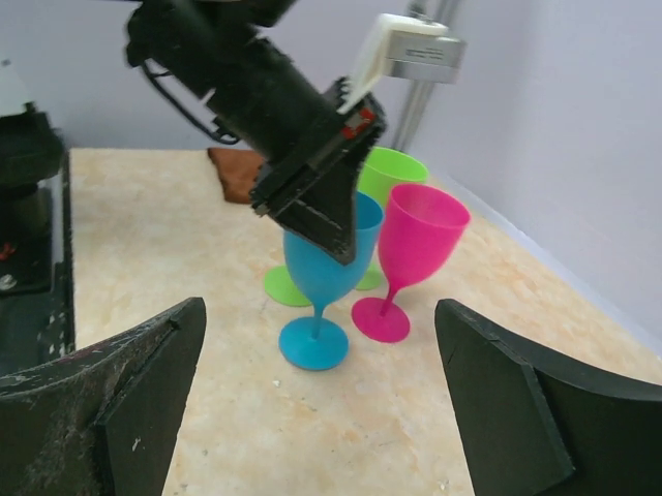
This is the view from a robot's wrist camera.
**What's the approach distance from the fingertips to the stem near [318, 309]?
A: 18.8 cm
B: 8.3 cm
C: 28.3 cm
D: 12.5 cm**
D

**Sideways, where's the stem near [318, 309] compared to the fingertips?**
0.8 cm left

